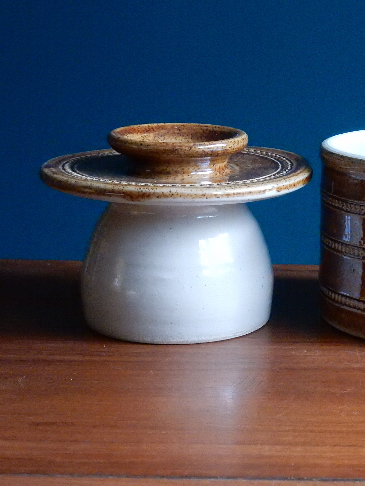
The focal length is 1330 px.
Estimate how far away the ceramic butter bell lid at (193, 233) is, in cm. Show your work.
Endpoints: (40, 174), (312, 174)
True size ≈ 13.3 cm
Apparent size = 312 - 40 = 272 px
Depth = focal length * true size / apparent size = 1330 * 13.3 / 272 = 65.0 cm
